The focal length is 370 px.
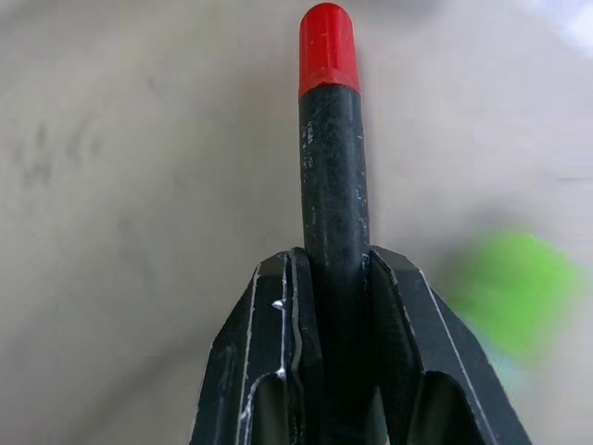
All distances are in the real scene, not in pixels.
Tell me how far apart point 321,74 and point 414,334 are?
7.2cm

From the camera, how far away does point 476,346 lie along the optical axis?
6.1 centimetres

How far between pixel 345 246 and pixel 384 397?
0.03 metres

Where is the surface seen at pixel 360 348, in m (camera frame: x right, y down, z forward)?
(0.015, 0.027, 0.077)

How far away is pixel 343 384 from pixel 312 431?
0.036 ft

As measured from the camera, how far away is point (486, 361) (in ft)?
0.20

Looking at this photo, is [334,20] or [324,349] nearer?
[324,349]

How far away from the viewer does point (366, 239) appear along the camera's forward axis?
0.289 ft

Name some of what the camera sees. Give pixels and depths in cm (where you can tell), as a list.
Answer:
- highlighter [509, 290]
- red marker [331, 177]: 9.0 cm

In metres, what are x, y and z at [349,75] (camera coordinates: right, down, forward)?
(0.016, -0.041, 0.101)

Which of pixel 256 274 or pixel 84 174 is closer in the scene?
pixel 256 274

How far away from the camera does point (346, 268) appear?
3.26 inches

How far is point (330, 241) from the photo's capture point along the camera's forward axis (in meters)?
0.09

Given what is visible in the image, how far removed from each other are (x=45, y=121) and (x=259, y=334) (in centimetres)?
10.6

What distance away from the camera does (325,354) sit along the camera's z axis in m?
0.08

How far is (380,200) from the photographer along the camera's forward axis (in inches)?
4.28

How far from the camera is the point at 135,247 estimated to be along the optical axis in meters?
0.11
